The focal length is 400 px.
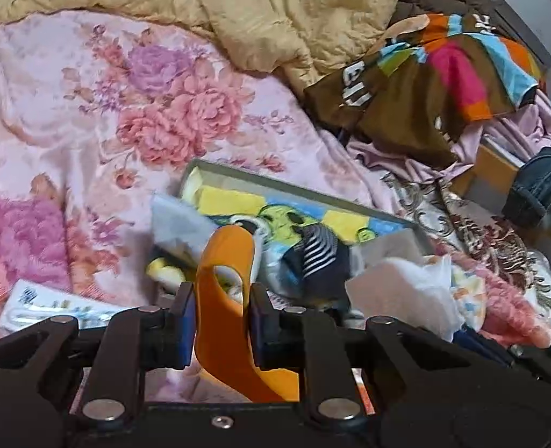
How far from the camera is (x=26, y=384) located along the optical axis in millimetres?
59

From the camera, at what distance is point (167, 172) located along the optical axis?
0.535 meters

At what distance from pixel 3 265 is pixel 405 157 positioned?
64.9cm

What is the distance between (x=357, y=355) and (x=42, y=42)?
0.681m

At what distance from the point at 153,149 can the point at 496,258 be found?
21.14 inches

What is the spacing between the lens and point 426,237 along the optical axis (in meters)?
0.568

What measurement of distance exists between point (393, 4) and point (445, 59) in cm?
23.1

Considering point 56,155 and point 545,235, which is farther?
point 545,235

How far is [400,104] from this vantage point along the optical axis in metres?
0.711

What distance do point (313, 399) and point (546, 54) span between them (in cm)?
236.7

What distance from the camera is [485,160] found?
0.700 meters

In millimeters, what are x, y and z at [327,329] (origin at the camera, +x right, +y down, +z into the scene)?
(13, 26, 97)

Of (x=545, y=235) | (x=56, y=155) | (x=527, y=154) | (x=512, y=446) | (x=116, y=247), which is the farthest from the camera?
(x=527, y=154)

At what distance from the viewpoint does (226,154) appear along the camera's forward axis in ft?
2.089

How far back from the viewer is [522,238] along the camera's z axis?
22.39 inches

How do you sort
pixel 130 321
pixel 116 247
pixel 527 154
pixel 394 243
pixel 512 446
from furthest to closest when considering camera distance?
1. pixel 527 154
2. pixel 394 243
3. pixel 116 247
4. pixel 130 321
5. pixel 512 446

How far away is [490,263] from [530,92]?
0.396m

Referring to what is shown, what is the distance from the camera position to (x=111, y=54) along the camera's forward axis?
1.991 feet

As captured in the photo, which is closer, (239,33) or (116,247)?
(116,247)

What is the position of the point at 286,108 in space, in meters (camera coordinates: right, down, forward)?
(0.024, -0.223, 0.765)

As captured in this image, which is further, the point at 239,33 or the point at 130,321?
the point at 239,33

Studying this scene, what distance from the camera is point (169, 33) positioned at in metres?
0.697

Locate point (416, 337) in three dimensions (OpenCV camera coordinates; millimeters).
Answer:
(35, 28, 92)
